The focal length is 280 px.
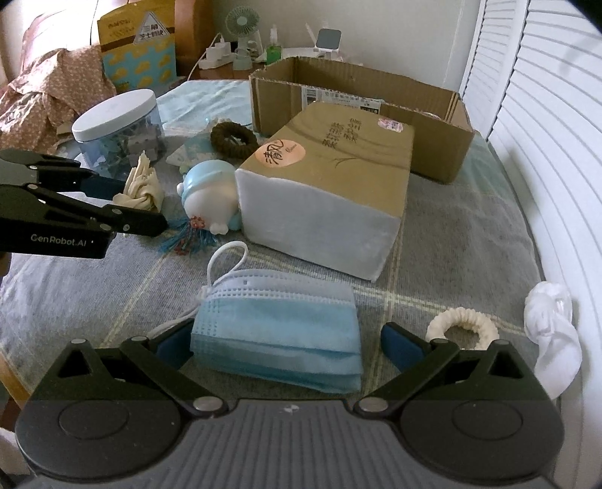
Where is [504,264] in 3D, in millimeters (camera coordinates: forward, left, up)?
(180, -173, -5)

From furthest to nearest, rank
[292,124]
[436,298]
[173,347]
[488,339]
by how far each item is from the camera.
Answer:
[292,124]
[436,298]
[488,339]
[173,347]

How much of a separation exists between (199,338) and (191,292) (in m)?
0.057

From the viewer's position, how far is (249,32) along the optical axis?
0.603 m

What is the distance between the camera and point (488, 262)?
0.592 ft

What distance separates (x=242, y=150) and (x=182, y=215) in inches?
3.41

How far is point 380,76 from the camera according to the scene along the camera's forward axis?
11.52 inches

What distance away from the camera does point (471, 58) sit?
21.46 inches

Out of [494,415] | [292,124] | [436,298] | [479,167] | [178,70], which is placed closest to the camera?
[494,415]

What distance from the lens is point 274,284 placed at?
0.432 ft

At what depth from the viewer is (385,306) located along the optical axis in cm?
16.4

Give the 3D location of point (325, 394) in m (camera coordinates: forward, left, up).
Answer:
(0.131, -0.018, -0.070)

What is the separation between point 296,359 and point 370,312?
65 millimetres

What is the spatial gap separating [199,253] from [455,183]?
0.819 feet

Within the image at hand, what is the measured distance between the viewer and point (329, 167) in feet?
0.491

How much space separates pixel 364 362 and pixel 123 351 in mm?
119

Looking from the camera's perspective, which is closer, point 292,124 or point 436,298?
point 436,298

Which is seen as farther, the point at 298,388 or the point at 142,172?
the point at 142,172

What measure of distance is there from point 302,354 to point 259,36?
3.263ft

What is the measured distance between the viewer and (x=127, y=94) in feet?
0.778

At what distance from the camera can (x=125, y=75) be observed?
609mm

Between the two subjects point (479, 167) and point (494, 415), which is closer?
point (494, 415)

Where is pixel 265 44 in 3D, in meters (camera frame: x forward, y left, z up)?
(0.786, 0.092, 0.767)
